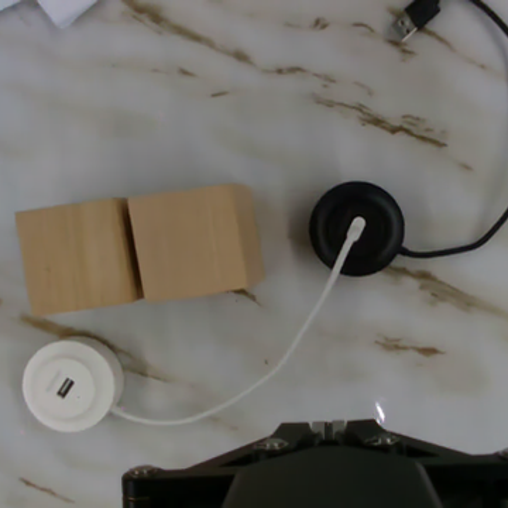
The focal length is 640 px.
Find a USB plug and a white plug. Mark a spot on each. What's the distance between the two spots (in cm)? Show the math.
USB plug: pixel (407, 27), depth ~ 39.7 cm
White plug: pixel (74, 373), depth ~ 41.7 cm
Offset in the image plane ~ 30.6 cm
Depth offset = 41.7 - 39.7 = 2.0 cm
Distance = sqrt(offset in the image plane**2 + depth offset**2) = sqrt(30.6**2 + 2.0**2) = 30.7 cm
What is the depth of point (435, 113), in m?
0.403
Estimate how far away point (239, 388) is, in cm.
42.3
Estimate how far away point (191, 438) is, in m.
0.427
